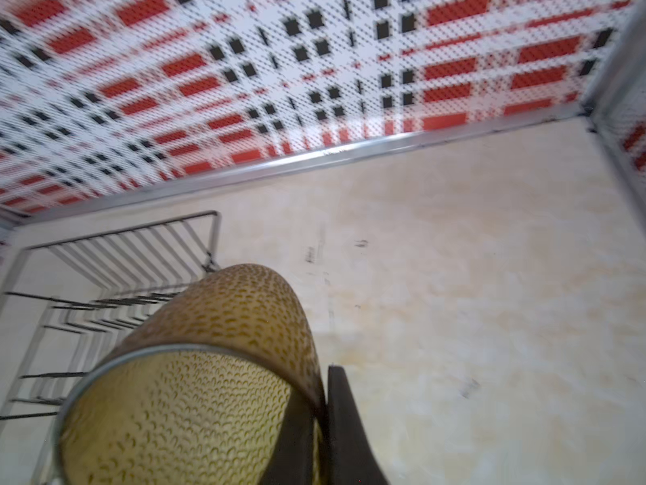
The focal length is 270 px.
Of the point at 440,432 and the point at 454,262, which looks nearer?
the point at 440,432

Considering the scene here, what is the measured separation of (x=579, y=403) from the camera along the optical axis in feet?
0.833

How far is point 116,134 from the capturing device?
0.479 m

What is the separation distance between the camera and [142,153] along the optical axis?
1.724ft

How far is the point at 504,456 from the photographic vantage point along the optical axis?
0.832 feet

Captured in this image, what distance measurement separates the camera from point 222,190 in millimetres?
498

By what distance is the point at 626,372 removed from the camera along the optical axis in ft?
0.834

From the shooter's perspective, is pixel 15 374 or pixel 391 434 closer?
pixel 391 434

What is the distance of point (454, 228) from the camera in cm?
35.1

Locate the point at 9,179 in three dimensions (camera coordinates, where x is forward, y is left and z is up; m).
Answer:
(0.567, 0.668, 0.125)

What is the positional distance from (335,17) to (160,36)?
0.225 m

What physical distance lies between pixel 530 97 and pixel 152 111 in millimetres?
585

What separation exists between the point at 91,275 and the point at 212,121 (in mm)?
344

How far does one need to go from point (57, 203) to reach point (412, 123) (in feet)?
2.695

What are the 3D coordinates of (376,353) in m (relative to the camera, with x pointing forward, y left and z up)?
(0.317, -0.062, -0.120)

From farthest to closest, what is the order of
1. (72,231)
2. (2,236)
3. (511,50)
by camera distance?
(2,236), (72,231), (511,50)

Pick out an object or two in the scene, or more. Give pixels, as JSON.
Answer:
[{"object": "amber cup", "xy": [221, 336]}]

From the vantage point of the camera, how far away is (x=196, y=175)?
565 millimetres
